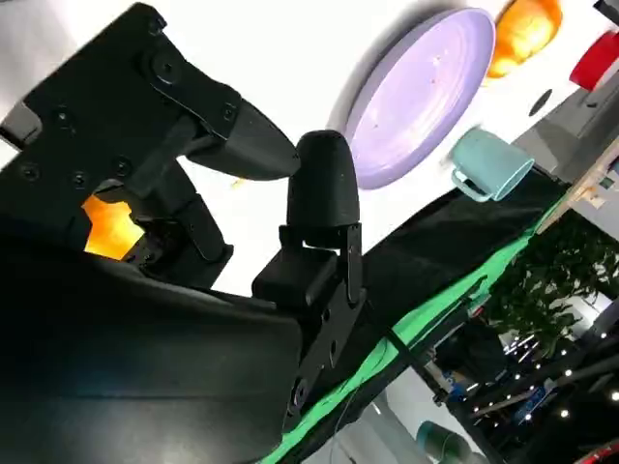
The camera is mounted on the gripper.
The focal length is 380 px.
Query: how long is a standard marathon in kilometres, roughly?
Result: about 42 km
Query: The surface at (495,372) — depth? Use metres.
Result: Roughly 2.91 metres
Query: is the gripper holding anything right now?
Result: no, it looks empty
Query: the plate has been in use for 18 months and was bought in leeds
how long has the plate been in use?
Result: 18 months
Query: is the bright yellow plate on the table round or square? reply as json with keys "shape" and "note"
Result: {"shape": "round", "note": "the plate is light purple, not bright yellow"}
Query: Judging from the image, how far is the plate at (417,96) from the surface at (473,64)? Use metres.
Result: Roughly 0.07 metres
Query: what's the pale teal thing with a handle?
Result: a mug
